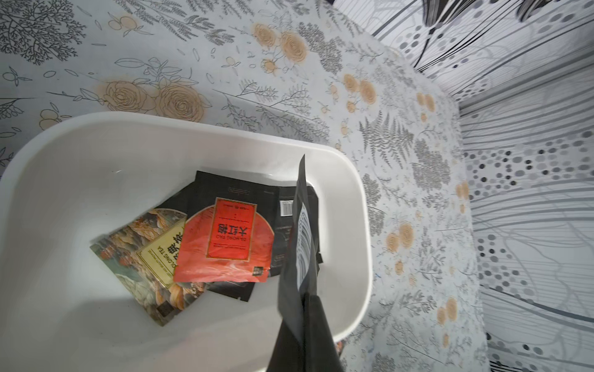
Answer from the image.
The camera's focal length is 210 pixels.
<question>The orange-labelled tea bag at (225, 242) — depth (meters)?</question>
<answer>0.185m.</answer>
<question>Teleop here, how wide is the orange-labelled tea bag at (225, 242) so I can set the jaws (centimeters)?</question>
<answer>7.8cm.</answer>
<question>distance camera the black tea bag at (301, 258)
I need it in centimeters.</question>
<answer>9.6cm.</answer>
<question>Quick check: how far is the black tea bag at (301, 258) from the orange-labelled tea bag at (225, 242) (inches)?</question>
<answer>4.4in.</answer>
